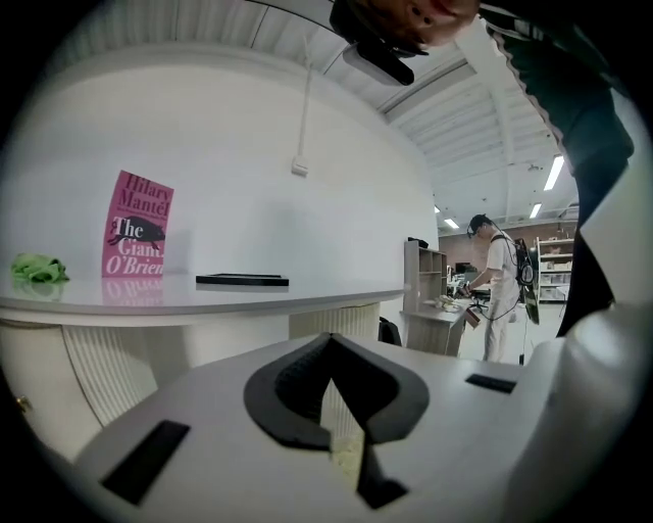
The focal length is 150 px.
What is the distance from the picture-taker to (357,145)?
101.5cm

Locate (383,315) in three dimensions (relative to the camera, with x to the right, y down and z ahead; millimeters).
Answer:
(414, 414, 1085)

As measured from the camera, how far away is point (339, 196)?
2.901 ft

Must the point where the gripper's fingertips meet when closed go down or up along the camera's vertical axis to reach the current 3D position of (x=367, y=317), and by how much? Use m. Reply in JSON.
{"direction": "down", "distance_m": 0.098}

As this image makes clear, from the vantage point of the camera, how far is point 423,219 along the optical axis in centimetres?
156.2

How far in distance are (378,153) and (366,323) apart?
4.506ft

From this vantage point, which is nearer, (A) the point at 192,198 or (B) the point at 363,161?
(A) the point at 192,198

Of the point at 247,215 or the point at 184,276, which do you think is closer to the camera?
the point at 184,276

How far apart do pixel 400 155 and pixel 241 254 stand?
1.779m

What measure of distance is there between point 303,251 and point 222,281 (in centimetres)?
47.9

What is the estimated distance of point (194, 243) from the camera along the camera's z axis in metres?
0.493

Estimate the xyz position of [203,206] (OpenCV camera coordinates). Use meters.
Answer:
(-0.509, -0.218, 0.513)

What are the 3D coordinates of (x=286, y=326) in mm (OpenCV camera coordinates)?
(-199, 316, 688)

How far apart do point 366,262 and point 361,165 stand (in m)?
0.706

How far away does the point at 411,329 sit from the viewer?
1.208 metres

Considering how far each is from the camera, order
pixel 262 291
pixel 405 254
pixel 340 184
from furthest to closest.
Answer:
1. pixel 405 254
2. pixel 340 184
3. pixel 262 291

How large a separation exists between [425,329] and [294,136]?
1682 millimetres

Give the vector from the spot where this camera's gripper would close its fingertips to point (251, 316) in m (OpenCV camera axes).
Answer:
(-0.100, 0.014, 0.058)

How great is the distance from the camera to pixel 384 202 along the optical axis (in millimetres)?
1130

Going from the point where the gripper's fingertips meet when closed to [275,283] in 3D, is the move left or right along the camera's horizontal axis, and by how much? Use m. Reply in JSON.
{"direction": "left", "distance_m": 0.119}

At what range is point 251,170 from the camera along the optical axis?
2.035 ft

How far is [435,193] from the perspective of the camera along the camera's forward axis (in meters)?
2.982

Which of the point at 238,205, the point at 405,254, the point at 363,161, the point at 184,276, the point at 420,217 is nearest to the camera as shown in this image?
the point at 184,276

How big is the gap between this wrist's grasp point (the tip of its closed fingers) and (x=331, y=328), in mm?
266

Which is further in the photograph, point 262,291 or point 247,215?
point 247,215

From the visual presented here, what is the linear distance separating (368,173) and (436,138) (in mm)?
1639

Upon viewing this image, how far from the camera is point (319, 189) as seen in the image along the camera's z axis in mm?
814
